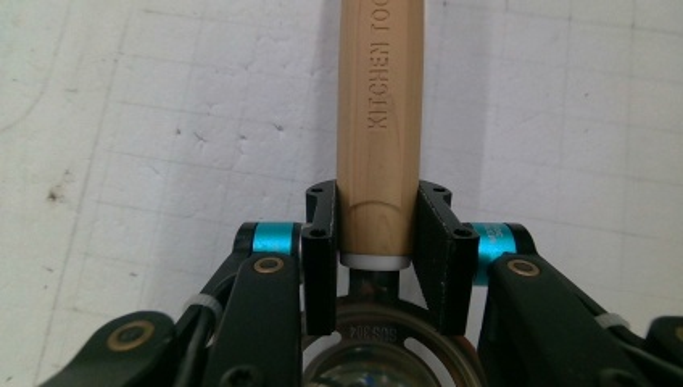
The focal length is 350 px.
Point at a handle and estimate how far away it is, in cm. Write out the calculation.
Location: (379, 121)
Endpoints: (337, 131), (419, 133)
Size in pixels = sqrt((419 - 337)^2 + (133 - 131)^2) = 82 px
Physical size: about 2.0 cm
Depth = focal length * physical size / size in pixels = 350 * 2.0 / 82 = 8.5 cm
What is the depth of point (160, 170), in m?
0.131
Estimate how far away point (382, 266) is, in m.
0.079
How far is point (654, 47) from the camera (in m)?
0.133
